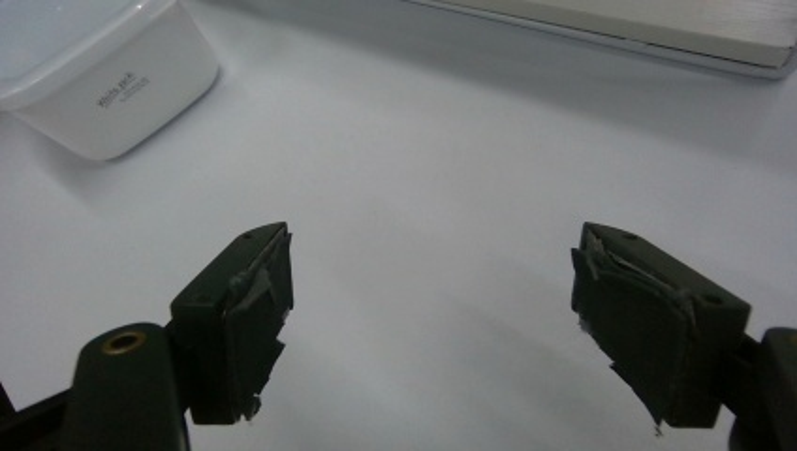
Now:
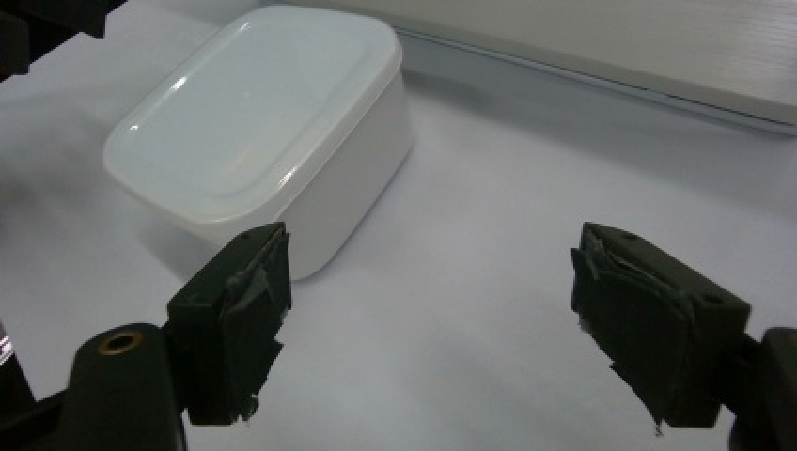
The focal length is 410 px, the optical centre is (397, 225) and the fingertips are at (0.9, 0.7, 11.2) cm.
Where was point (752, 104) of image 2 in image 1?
[734, 47]
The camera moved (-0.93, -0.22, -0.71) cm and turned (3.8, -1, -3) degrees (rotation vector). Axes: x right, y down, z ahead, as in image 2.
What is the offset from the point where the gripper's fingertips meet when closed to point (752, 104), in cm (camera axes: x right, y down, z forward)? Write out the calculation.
Same point in image 1: (734, 47)
Lens distortion: small
Corrected for the turn = (734, 47) rotated by (-3.8, 1, 3) degrees = (746, 94)
Disparity in y = 94 - 104 = -10 px
Pixels from centre = 94 - 225 = -131 px
Depth = (focal length * move down - pixels from centre * move ahead) / disparity = (410 * (-0.22) - (-131) * (-0.71)) / (-10) = (-90.2 - 93.01) / (-10) = -183.21 / (-10) = 18.3 cm
Right of the camera ~ 16.0 cm
Down from the camera ~ -5.4 cm
Offset = (right, down, depth) - fingertips = (16.0, -5.4, 18.3) - (0.9, 0.7, 11.2) = (15.1, -6.1, 7.1) cm
Would closing now pinch that exact spot? no
